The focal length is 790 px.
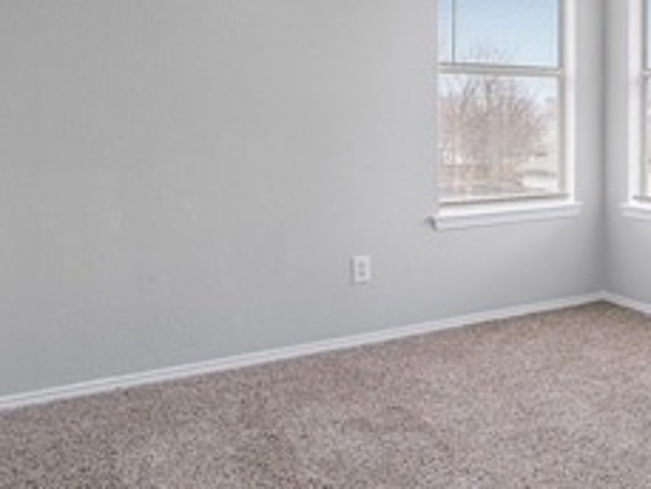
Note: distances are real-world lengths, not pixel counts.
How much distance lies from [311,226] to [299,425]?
3.59ft

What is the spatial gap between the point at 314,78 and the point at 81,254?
1212 mm

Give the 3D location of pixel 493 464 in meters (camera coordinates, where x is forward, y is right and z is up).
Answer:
(2.65, 0.56, -0.71)

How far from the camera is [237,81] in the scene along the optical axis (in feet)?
12.3

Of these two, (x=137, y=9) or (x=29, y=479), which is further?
(x=137, y=9)

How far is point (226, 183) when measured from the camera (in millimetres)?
3803

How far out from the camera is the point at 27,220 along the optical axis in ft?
11.7

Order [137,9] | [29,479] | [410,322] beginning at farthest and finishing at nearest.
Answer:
1. [410,322]
2. [137,9]
3. [29,479]

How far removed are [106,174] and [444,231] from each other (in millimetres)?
1612

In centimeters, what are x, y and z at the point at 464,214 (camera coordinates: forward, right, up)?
(426, 76, 16)

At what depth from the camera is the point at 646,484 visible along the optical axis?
2.39 meters

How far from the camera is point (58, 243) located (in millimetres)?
3607

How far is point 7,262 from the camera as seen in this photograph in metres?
3.55

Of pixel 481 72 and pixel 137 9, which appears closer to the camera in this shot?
pixel 137 9

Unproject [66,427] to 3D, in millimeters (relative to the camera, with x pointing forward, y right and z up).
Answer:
(3339, -843, -619)

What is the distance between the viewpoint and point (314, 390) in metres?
3.51

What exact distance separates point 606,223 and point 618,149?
0.46m

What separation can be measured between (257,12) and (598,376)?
2228mm

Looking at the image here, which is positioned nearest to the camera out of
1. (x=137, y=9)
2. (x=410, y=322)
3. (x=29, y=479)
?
(x=29, y=479)

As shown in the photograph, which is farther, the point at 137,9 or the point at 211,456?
the point at 137,9

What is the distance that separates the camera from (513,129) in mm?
4421

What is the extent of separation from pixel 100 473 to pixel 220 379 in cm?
88

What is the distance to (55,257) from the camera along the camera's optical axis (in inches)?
142
